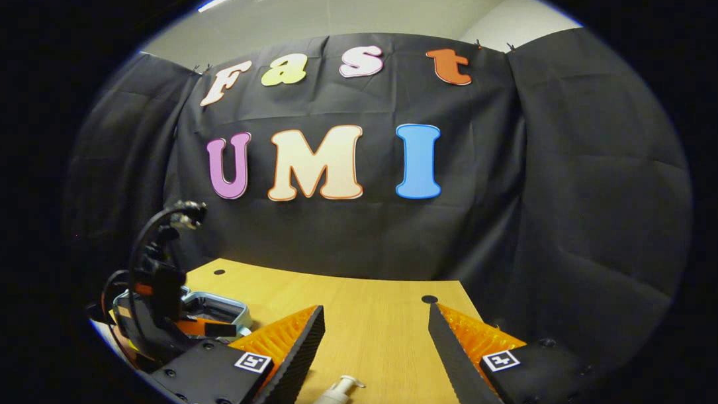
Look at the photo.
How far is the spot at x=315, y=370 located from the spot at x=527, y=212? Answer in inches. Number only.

36.4

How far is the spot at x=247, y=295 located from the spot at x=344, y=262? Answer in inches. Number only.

15.8

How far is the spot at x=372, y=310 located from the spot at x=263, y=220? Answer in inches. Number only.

23.1

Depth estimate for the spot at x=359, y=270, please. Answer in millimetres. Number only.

805

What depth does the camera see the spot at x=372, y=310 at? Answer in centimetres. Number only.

53.2

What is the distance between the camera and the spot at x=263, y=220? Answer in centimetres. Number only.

82.3

